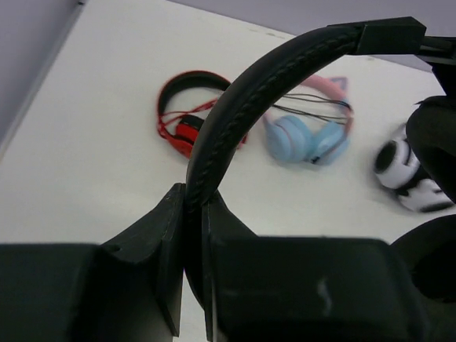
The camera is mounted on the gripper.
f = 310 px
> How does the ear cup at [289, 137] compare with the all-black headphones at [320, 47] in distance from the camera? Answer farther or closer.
farther
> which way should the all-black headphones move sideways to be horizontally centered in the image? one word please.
left
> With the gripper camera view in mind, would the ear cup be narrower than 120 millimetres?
yes
